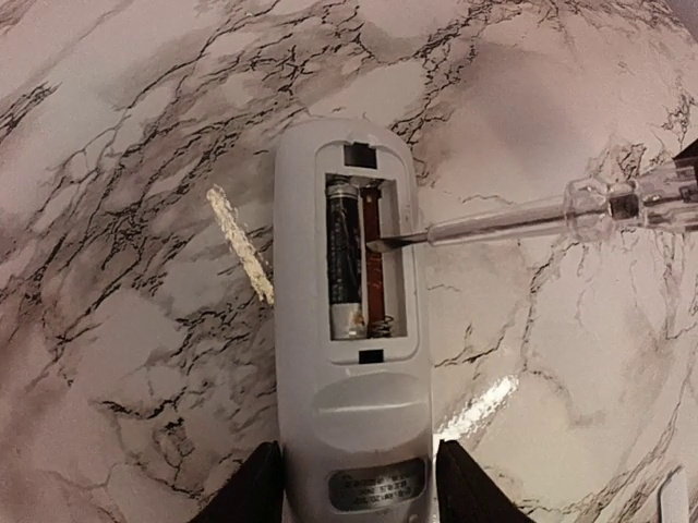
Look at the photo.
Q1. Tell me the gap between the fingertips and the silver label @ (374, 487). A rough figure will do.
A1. 1 centimetre

